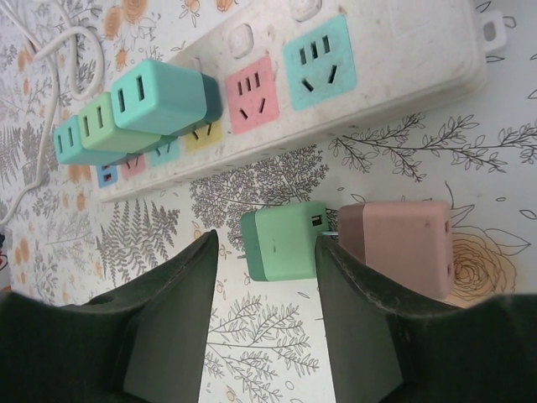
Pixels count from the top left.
Query: Which way, right or left in the camera's view, would the strip at column 381, row 87 move if kicked on the side turned toward the loose green plug at column 282, row 244?
A: left
B: right
Result: B
Query: A hand sweeping in sideways from the left side of the frame would come level with which one first, the strip at column 381, row 87 or the loose green plug at column 282, row 244?
A: the loose green plug
B: the strip
Result: A
Query: Suppose the left side of the image were blacked out. Would the pink plug at column 403, row 244 be hidden?
A: yes
B: no
Result: B
Query: Using the usual image convention with the origin at the top-left corner, which has a greater row index: the strip at column 381, row 87 or the pink plug at column 403, row 244?
A: the pink plug
B: the strip
Result: A
Query: With y measured downward from the top of the image, whose center has the lower y number, the pink plug at column 403, row 244 or the strip at column 381, row 87?
A: the strip
B: the pink plug
Result: A
